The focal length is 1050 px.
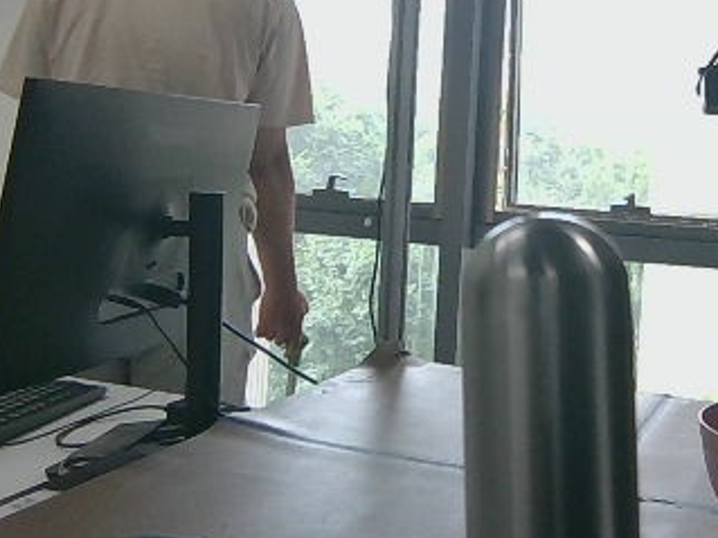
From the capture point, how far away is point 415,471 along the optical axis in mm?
1002

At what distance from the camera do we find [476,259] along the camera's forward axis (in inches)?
5.81

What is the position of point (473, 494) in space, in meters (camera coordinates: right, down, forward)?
(0.016, 0.031, 0.145)

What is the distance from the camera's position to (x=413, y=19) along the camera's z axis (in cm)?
141.1

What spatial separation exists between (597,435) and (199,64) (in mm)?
1793

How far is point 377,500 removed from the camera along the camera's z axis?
0.92 m

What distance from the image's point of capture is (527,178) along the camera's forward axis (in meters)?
2.85

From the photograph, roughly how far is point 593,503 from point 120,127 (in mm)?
1082

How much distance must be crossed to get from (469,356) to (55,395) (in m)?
1.52

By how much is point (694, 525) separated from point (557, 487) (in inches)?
31.49

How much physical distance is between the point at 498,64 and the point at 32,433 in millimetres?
1741

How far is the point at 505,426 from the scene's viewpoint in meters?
0.14

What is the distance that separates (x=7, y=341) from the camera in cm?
108.5

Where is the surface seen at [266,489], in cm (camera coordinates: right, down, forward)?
(-7.8, 19.0, 94.9)

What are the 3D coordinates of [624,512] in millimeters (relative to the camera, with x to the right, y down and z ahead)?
(35, 32, 137)

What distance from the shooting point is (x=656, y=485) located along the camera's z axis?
974 mm

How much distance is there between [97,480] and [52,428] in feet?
1.74

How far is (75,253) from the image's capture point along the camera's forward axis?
3.765 feet
